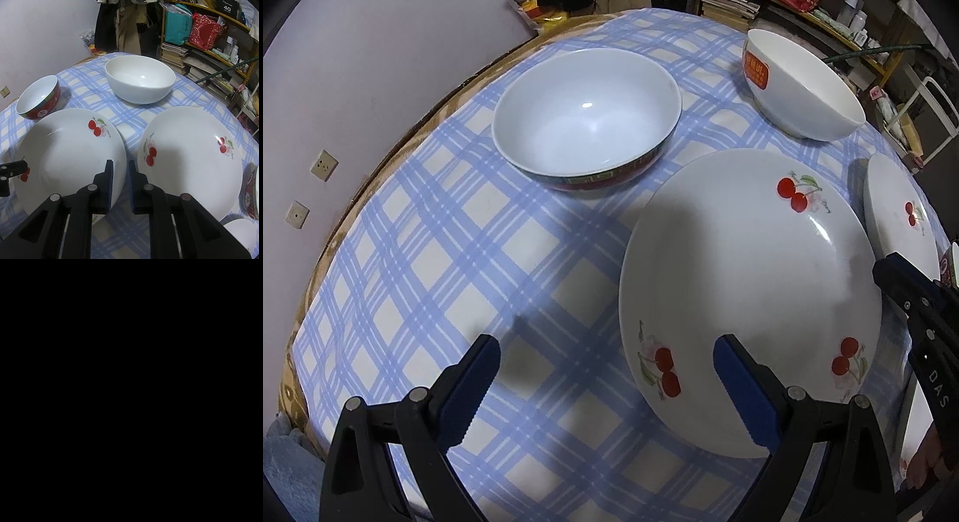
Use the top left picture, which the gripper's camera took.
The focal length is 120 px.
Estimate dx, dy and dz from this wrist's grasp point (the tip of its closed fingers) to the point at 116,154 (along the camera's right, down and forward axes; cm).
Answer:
(-0.9, -0.6, 3.1)

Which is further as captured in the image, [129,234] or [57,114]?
[57,114]

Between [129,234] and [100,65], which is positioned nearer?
[129,234]

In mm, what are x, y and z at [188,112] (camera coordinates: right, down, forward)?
(101, -30, 192)

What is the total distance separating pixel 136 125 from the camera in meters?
0.201

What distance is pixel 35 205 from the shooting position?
0.362 feet

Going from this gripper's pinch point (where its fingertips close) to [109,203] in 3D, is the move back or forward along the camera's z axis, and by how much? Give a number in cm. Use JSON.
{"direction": "back", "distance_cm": 6.2}

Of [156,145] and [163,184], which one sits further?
[156,145]

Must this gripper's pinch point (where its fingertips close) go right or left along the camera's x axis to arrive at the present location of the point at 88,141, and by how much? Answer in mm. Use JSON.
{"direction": "left", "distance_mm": 56}

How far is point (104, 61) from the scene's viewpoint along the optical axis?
1.203ft

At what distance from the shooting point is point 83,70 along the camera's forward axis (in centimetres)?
31.5

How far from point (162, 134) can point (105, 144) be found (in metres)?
0.088

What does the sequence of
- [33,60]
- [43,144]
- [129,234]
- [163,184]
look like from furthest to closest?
[33,60]
[43,144]
[163,184]
[129,234]

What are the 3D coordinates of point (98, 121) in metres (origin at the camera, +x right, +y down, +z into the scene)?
(-0.047, -0.012, 0.183)

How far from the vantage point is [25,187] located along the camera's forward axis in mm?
123

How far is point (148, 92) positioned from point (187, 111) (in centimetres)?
7.5

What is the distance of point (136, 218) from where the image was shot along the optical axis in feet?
0.411

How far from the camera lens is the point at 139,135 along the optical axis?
0.188m

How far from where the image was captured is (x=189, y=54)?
0.726 m

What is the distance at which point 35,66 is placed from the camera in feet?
2.341

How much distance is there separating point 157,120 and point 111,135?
6.9cm

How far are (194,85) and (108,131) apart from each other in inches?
10.77

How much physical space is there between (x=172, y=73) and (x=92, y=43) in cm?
95.2

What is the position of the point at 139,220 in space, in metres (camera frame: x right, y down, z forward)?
(0.015, 0.114, 0.124)

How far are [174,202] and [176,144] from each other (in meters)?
0.127

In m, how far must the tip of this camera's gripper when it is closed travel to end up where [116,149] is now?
0.037

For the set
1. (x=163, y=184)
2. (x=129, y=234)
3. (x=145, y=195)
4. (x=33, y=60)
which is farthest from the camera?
(x=33, y=60)
